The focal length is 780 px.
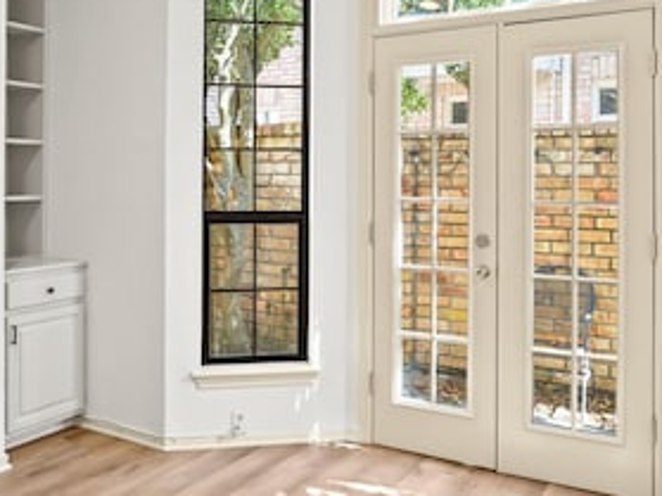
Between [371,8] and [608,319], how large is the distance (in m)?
1.89

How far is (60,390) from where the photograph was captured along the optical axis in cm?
413

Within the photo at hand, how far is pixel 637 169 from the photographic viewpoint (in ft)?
11.6

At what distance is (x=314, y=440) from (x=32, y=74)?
2.58m

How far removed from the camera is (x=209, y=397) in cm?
410

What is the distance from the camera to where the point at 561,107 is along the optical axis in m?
3.66

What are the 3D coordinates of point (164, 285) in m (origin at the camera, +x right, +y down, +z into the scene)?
(-0.86, 0.19, 3.99)

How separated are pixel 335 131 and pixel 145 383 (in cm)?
165

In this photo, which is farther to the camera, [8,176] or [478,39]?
[8,176]

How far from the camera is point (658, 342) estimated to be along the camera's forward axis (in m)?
3.58

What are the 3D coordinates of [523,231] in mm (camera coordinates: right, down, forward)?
(885, -90, 3779)

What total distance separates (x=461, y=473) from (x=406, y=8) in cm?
232

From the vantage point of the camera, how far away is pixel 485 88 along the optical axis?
3.78 meters

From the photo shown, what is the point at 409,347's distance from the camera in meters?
4.16

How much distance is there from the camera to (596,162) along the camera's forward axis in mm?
3630

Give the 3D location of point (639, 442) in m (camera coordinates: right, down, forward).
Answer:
(1.32, 0.83, 3.66)

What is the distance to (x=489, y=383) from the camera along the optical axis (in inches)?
154

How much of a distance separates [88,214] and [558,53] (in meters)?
2.53

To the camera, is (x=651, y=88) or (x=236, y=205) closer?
(x=651, y=88)

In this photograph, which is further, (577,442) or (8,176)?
(8,176)

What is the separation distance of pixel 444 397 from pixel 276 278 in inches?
40.8
